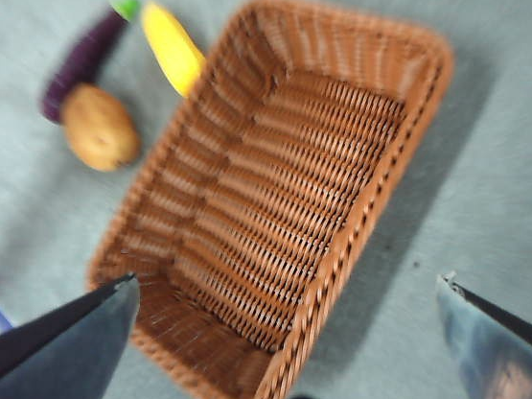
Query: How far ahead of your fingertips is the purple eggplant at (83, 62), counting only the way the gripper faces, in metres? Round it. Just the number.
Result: 0.37
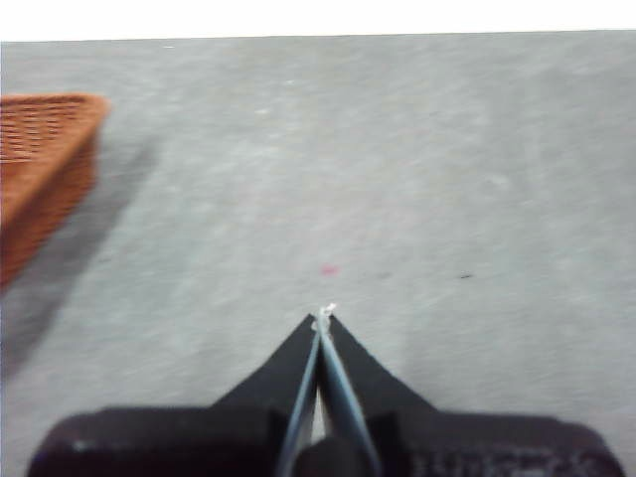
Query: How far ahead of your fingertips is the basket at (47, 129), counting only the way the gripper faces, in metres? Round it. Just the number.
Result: 0.28
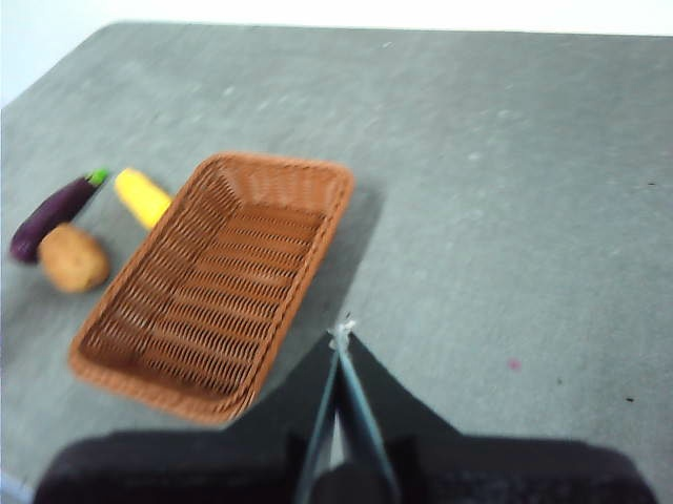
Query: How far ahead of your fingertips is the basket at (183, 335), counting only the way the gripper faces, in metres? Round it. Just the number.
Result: 0.30
